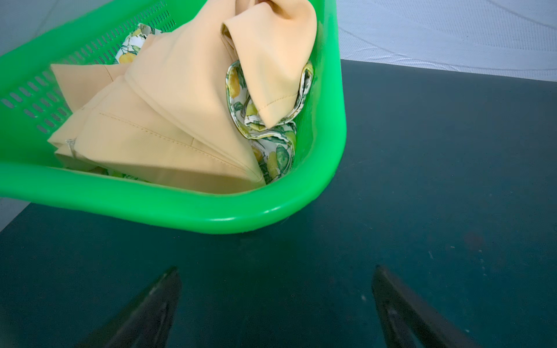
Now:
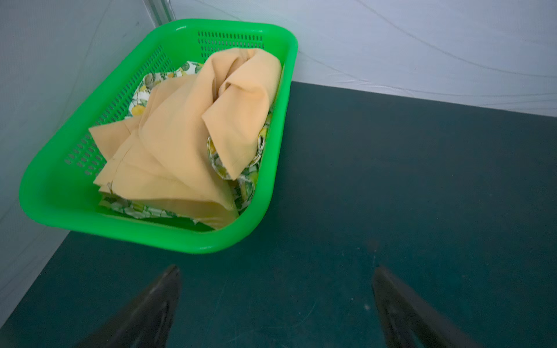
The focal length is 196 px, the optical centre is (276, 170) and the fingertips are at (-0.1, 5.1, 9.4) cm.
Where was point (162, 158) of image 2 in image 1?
[157, 97]
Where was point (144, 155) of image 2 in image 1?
[130, 101]
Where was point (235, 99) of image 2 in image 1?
[269, 18]
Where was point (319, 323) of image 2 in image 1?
out of view
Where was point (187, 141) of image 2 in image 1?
[198, 66]
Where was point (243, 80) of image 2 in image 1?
out of view
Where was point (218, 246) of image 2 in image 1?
[248, 220]
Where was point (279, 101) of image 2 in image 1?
[329, 35]
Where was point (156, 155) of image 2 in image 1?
[147, 96]
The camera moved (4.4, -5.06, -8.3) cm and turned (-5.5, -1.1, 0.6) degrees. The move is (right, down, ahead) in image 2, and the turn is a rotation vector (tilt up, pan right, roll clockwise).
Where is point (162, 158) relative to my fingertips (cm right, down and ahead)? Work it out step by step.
In image 1: (157, 97)
Lens distortion: small
Corrected for the turn = (157, 97) rotated by (5.5, 1.1, -0.6) degrees = (156, 77)
Disparity in y = 77 - 158 = -81 px
Pixels from centre = 77 - 170 = -93 px
Depth = (focal length × move down - pixels from centre × move ahead) / disparity = (196 × (-5.06) - (-93) × (-8.3)) / (-81) = (-991.76 - 771.9) / (-81) = -1763.66 / (-81) = 21.8 cm
Right of the camera = (x - centre x) × depth / focal length = (162 - 276) × 21.8 / 196 = -12.7 cm
Down from the camera = (y - centre y) × depth / focal length = (158 - 170) × 21.8 / 196 = -1.3 cm
From the fingertips = (right, down, depth) - fingertips = (-12.7, -1.3, 21.8) - (-0.1, 5.1, 9.4) = (-12.6, -6.4, 12.4) cm
Between the fingers? no
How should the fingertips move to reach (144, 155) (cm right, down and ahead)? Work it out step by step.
In image 1: (130, 101)
Lens distortion: small
Corrected for the turn = (130, 101) rotated by (5.5, 1.1, -0.6) degrees = (129, 82)
Disparity in y = 82 - 155 = -73 px
Pixels from centre = 82 - 170 = -88 px
Depth = (focal length × move down - pixels from centre × move ahead) / disparity = (196 × (-5.06) - (-88) × (-8.3)) / (-73) = (-991.76 - 730.4) / (-73) = -1722.16 / (-73) = 23.6 cm
Right of the camera ≈ -15.9 cm
Down from the camera ≈ -1.6 cm
From the fingertips = (right, down, depth) - fingertips = (-15.9, -1.6, 23.6) - (-0.1, 5.1, 9.4) = (-15.8, -6.7, 14.2) cm
Between the fingers? no
